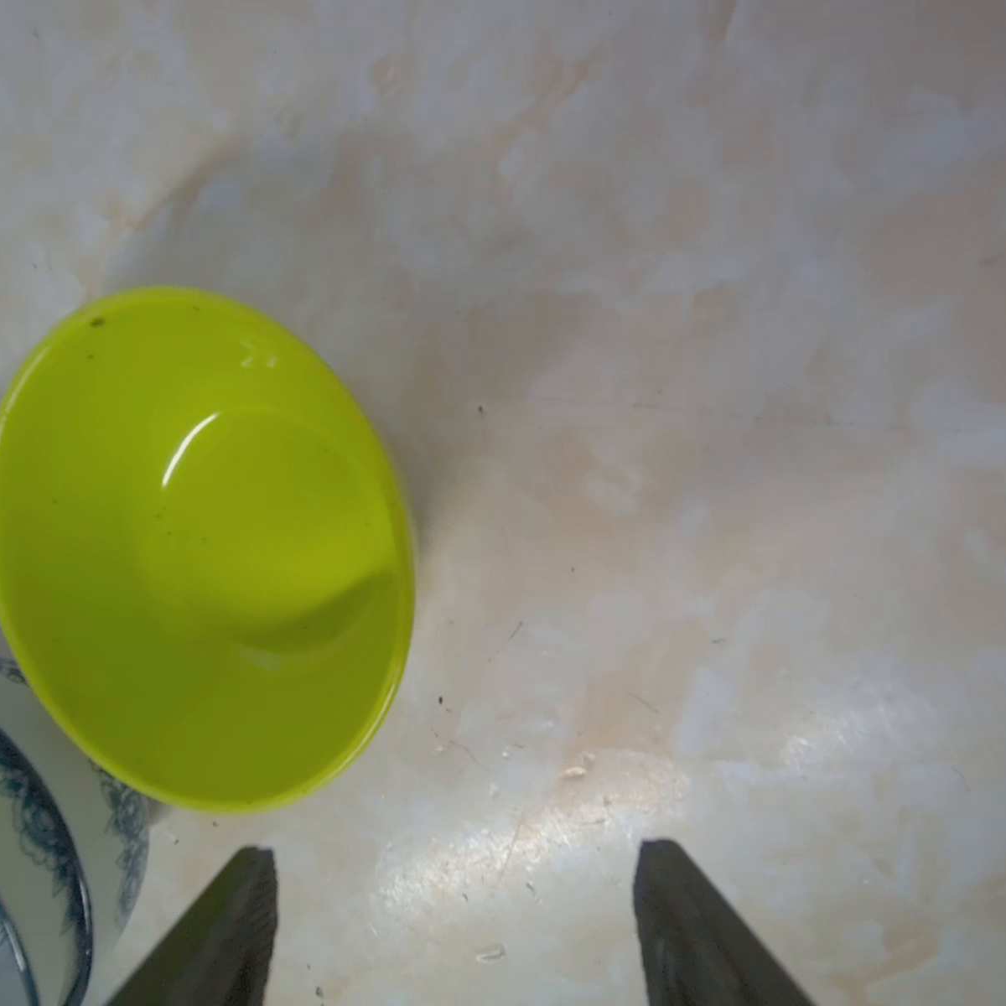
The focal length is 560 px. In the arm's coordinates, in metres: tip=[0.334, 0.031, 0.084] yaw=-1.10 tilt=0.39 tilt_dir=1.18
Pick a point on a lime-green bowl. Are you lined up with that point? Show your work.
Lime-green bowl: at (199, 550)
Going straight down, the gripper lands at: (515, 667)
Offset right in the image ~ -0.096 m
Offset up in the image ~ 0.030 m
Image right, in the arm's axes = (cos(yaw), sin(yaw)) = (cos(-1.10), sin(-1.10)) = (0.454, -0.891)
Image up, in the arm's axes = (-sin(yaw), cos(yaw)) = (0.891, 0.454)
Move = offset right * image right + offset up * image up = -0.096 * (0.454, -0.891) + 0.030 * (0.891, 0.454) = (-0.017, 0.099) m
New position = tip + move = (0.334, 0.031) + (-0.017, 0.099) = (0.317, 0.130) m
Distance to move = sqrt((-0.017)**2 + 0.099**2) = 0.100 m
Lined up (within 0.02 m)? 0.100 >= 0.02, so no
